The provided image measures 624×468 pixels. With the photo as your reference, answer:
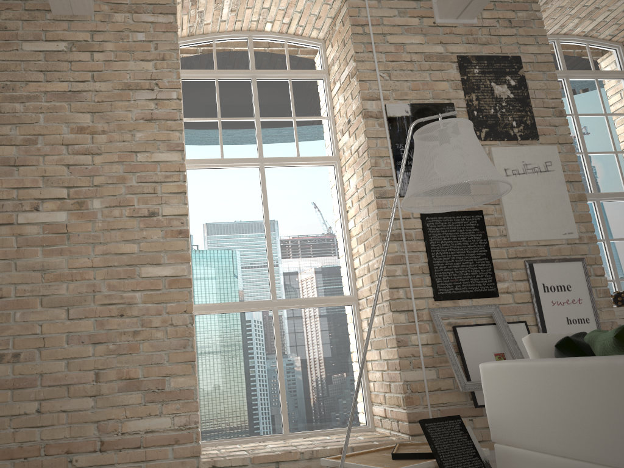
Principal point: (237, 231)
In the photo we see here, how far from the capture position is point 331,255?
4.73 m

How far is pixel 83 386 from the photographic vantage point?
11.6 ft

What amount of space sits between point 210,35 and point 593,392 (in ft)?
13.8

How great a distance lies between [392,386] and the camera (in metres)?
3.98

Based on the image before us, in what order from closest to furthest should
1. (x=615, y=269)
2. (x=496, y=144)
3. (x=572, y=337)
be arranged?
(x=572, y=337)
(x=496, y=144)
(x=615, y=269)

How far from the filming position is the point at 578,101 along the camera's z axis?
547cm

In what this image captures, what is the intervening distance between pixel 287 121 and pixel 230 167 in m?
0.72

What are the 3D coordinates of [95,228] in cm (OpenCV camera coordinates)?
(-99, -2, 382)

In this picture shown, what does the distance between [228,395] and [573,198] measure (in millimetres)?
3192

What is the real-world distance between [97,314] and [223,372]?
1.22 meters

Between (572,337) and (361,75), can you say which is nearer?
(572,337)

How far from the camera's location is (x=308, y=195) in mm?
4836

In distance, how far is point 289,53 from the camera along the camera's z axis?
518 centimetres

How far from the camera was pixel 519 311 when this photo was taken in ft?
13.3

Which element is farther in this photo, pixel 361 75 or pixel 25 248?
pixel 361 75

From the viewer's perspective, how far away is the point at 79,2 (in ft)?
13.4

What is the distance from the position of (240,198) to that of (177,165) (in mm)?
895

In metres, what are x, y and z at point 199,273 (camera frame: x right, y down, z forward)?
(-0.31, 0.36, 4.53)

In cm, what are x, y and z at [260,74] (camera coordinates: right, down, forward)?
(22, -145, 504)

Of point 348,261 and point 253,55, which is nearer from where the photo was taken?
point 348,261

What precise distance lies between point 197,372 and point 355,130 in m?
2.36

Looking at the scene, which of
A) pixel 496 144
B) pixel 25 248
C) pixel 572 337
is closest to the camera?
pixel 572 337

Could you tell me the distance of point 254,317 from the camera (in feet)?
14.8
